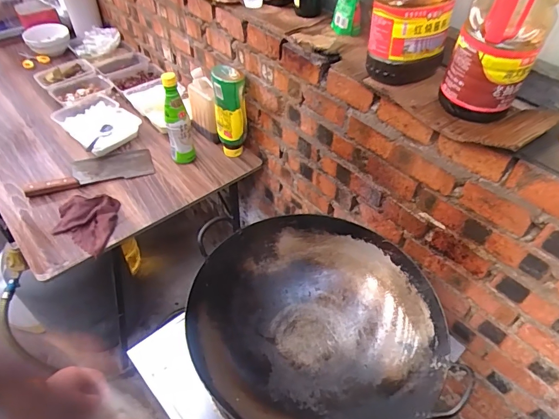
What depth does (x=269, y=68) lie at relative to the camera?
0.916 metres

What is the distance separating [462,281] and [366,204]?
0.813 feet

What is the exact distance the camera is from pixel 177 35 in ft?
3.851

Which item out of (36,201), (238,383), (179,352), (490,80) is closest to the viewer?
(490,80)

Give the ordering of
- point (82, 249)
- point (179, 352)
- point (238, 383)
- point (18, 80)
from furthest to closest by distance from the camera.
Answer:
point (18, 80)
point (82, 249)
point (179, 352)
point (238, 383)

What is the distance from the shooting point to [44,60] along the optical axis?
149.6 centimetres

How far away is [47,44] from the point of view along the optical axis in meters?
1.506

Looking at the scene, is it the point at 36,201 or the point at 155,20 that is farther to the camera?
the point at 155,20

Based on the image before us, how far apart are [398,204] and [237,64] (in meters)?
0.548

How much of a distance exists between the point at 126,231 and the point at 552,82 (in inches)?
35.14

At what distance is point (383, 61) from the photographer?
68.2cm

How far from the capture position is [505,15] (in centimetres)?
52.6

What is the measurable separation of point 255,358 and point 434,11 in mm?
661

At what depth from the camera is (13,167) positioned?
3.544 feet

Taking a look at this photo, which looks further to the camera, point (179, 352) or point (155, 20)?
point (155, 20)

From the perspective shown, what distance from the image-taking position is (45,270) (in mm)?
872

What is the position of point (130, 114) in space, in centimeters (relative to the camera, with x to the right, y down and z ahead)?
(-45.0, -28.6, 120.1)

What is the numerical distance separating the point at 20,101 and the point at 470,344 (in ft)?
5.037

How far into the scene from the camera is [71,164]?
43.31 inches

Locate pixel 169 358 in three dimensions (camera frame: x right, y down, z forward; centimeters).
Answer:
(-21.5, 29.1, 77.6)

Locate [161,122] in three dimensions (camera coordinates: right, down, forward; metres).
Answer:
(-0.352, -0.259, 1.184)

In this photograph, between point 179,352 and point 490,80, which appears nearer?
point 490,80

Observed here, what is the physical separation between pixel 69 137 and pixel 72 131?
0.037 metres
